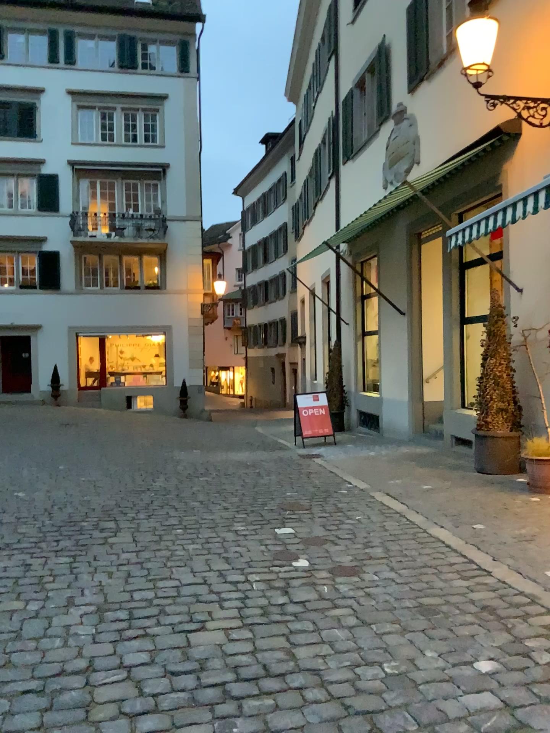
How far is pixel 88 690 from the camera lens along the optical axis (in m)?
2.46

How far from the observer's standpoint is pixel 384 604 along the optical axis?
3359mm

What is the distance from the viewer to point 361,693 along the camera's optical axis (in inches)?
96.8

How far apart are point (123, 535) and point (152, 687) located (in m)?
2.22

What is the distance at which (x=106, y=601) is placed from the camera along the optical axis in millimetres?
3365

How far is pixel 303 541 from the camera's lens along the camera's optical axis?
15.0 feet

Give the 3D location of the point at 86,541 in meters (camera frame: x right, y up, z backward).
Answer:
(-1.38, -1.35, -4.47)

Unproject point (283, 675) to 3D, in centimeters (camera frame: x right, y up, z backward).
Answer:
(4, -136, -260)

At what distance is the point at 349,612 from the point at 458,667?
0.71 metres

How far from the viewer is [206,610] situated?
10.7ft

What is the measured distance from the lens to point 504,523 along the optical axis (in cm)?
484

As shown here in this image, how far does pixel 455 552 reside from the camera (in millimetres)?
4227

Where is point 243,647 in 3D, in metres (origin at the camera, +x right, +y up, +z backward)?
(-0.14, -1.35, -2.85)

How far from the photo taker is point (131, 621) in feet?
10.2
